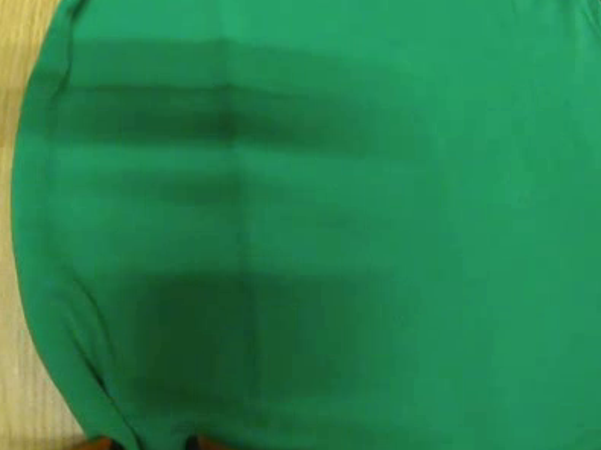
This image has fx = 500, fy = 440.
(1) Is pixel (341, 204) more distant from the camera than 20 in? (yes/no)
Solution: No.
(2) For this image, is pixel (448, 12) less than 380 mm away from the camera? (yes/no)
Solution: Yes.
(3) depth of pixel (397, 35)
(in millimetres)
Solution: It's about 219 mm away.
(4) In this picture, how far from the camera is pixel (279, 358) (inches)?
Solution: The depth is 6.2 in.
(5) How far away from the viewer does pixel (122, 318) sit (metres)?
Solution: Around 0.150 m.
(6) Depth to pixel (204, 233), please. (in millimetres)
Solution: Around 164 mm.
